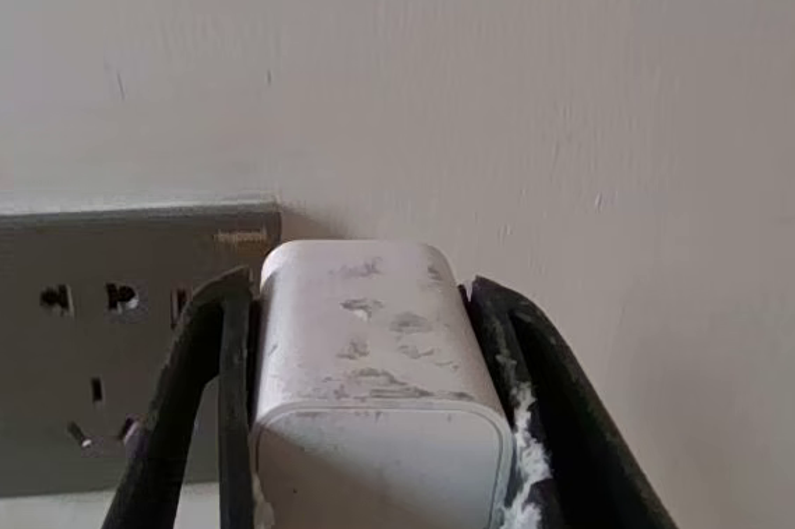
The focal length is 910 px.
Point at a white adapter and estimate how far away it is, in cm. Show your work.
Position in the image: (373, 448)
Edge pixels: (258, 485), (503, 490)
Span in the image = sqrt((503 - 258)^2 + (490 - 485)^2) = 245 px
Real span ≈ 2.6 cm
Distance = focal length * real span / span in the image = 910 * 2.6 / 245 = 9.7 cm
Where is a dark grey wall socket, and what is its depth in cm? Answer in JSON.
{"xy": [60, 348], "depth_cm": 24.6}
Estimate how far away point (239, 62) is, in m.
0.221
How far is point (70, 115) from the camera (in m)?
0.223
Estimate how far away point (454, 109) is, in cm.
23.3
